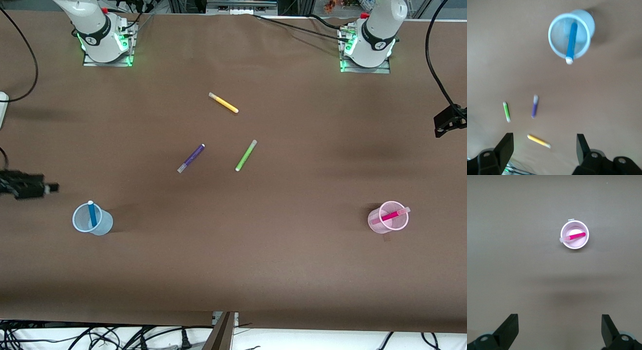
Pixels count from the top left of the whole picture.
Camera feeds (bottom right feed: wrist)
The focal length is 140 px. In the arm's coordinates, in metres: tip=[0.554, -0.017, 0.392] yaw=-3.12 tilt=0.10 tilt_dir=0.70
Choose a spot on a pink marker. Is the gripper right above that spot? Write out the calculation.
Pink marker: at (573, 237)
Going straight down, the gripper lands at: (574, 265)
Error right in the image ≈ -0.001 m
Error up in the image ≈ 0.105 m
Image right, in the arm's axes = (cos(yaw), sin(yaw)) = (cos(-3.12), sin(-3.12)) = (-1.000, -0.022)
Image up, in the arm's axes = (-sin(yaw), cos(yaw)) = (0.022, -1.000)
Move = error right * image right + error up * image up = -0.001 * (-1.000, -0.022) + 0.105 * (0.022, -1.000) = (0.003, -0.105) m
New position = tip + move = (0.554, -0.017) + (0.003, -0.105) = (0.557, -0.122) m
Length of the move = sqrt(0.003^2 + (-0.105)^2) = 0.105 m
Lined up (within 0.02 m)? 0.105 >= 0.02, so no
